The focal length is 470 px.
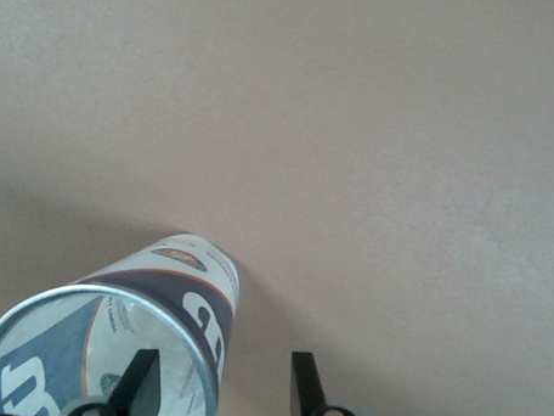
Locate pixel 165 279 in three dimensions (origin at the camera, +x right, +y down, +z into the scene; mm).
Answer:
(-42, 27, 174)

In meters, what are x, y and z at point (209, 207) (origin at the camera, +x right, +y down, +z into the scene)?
(-0.049, 0.000, 0.338)

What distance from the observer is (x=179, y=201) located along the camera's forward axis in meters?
0.34

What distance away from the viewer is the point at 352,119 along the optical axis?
13.39 inches

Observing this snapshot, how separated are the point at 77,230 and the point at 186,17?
172 mm

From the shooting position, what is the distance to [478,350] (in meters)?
0.35

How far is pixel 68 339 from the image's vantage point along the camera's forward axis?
18.7 centimetres

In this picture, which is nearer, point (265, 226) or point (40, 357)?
point (40, 357)

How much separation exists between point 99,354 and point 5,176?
0.20m

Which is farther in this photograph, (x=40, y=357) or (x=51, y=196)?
(x=51, y=196)

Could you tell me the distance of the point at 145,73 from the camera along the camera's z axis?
0.33 metres

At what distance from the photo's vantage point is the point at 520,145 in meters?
0.34

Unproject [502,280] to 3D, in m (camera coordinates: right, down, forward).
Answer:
(0.163, 0.052, 0.346)

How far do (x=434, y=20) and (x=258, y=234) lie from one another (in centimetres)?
19.7

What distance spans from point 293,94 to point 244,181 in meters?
0.07

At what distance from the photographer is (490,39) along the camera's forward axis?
342 mm

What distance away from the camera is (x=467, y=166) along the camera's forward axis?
1.127ft

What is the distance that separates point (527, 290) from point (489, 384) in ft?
0.24

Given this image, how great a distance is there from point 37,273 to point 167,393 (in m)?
0.19

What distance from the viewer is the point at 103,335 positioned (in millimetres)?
207

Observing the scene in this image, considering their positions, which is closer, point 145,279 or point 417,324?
point 145,279
